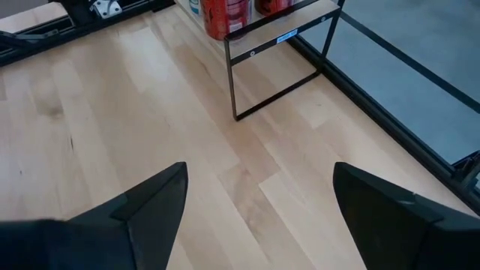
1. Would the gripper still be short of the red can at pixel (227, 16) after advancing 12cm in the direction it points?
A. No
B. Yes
B
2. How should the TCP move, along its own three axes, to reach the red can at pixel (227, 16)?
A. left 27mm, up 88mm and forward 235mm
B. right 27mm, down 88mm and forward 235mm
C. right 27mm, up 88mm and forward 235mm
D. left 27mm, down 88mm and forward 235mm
A
